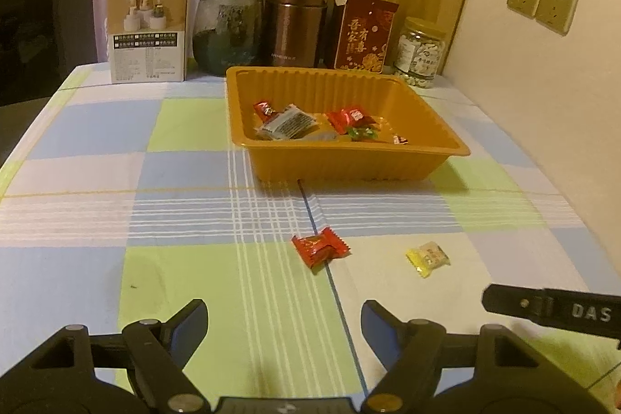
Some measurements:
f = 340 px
To move the view from the yellow candy located at column 428, row 257 over to the copper canister, should the frame pan left or right? Format: JSON Answer: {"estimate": "left"}
Two boxes are each made to snugly fit one item, the orange tray located at column 343, row 165 or the red candy located at column 320, row 247. Which box is made for the red candy located at column 320, row 247, the smaller box or the bigger box? Format: JSON Answer: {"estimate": "the smaller box"}
To group a napkin with the white box located at column 148, row 31, which side of the photo, right or left, should it be placed on? Format: JSON Answer: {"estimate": "left"}
If I push the yellow candy located at column 428, row 257 from its left side, will it move toward the centre or away from the centre of the photo? Format: JSON Answer: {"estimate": "away from the centre"}
To reach the white box located at column 148, row 31 from the image centre, should the gripper move away from or towards the image's left edge? Format: JSON Answer: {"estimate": "towards"}
If a banner gradually covered the image from the bottom up, which of the copper canister or the yellow candy located at column 428, row 257 would be hidden first? Format: JSON Answer: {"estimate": "the yellow candy"}
